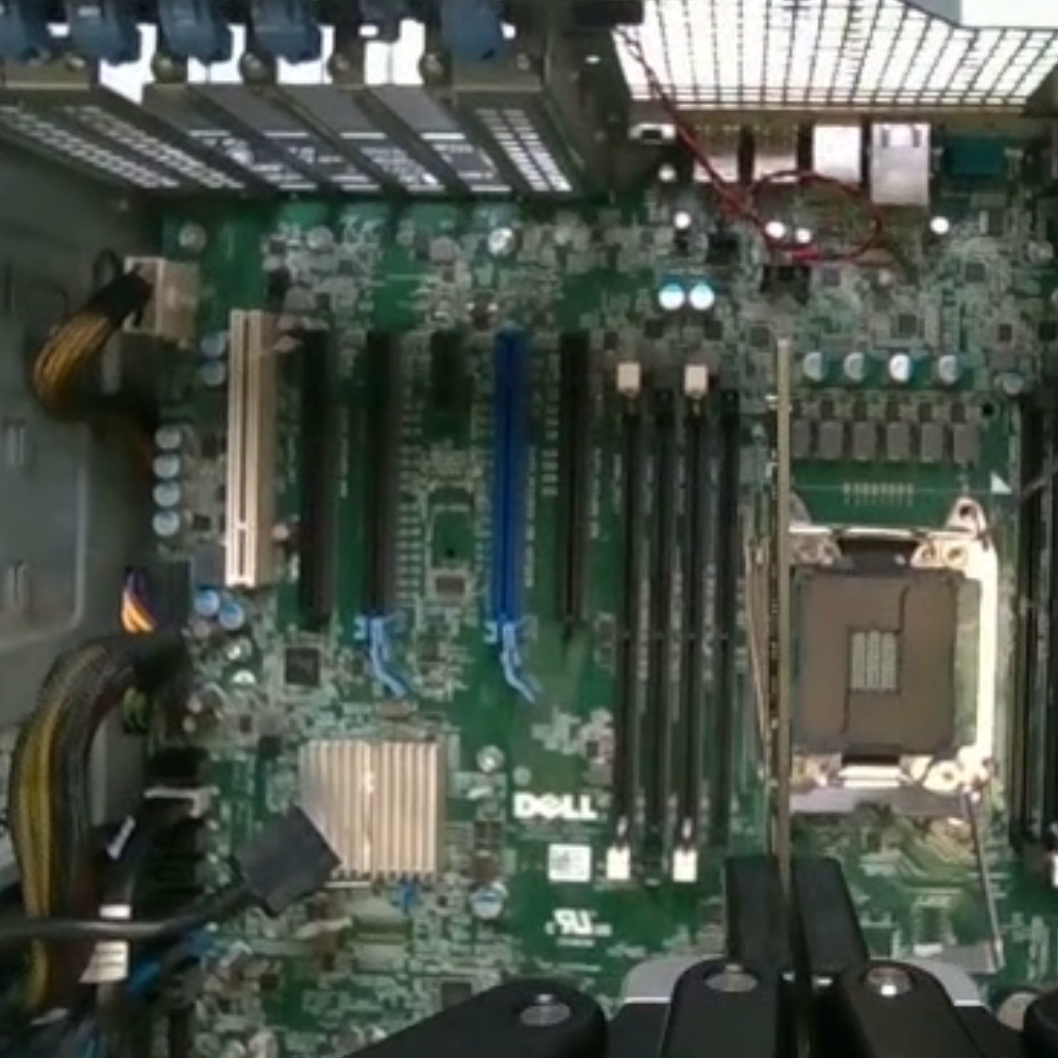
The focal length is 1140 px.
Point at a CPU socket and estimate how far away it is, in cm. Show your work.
Location: (891, 602)
Edges: (893, 530), (893, 805)
Size in the image = 805 − 530 = 275 px
True size ≈ 8.7 cm
Distance from the camera = focal length × true size / size in the image = 1140 × 8.7 / 275 = 36.1 cm
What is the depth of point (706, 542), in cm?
36.5
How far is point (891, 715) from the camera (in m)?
0.36
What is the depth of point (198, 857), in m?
0.37
